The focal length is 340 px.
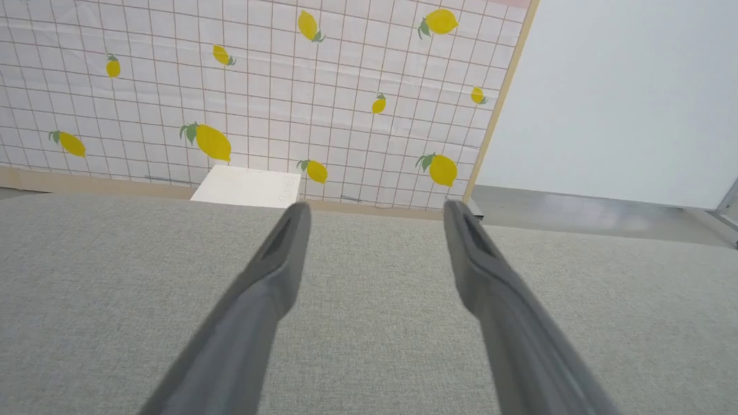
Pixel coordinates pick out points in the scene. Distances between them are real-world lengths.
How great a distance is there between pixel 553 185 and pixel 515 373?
129.7 cm

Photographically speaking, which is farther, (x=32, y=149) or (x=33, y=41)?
(x=32, y=149)

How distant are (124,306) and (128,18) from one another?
69.9 cm

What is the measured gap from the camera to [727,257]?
1.561 ft

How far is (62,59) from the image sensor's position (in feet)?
2.24

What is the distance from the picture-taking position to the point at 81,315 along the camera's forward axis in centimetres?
22.7

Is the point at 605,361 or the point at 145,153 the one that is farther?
the point at 145,153

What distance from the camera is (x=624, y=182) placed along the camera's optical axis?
1.21 m

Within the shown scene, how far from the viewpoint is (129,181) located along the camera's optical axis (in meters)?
0.87

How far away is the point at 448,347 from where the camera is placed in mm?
254

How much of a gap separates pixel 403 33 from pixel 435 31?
7.1cm

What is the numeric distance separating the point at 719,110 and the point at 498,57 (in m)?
0.94

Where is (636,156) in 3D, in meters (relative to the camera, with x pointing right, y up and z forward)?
(0.930, 0.178, 1.156)

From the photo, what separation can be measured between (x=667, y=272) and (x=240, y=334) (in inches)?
20.01

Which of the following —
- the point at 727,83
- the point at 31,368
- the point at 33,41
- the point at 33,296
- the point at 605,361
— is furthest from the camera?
the point at 727,83

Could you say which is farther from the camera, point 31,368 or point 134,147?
point 134,147

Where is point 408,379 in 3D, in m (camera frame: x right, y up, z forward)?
(0.026, -0.114, 0.228)

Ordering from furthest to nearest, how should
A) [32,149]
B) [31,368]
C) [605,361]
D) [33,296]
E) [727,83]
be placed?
1. [727,83]
2. [32,149]
3. [605,361]
4. [33,296]
5. [31,368]

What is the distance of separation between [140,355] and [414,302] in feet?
0.65

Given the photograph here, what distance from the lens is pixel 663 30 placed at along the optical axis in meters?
0.92

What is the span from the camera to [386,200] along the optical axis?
3.145 ft

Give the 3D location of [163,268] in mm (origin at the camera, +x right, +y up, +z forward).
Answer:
(-168, -50, 274)

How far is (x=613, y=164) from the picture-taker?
116.7cm
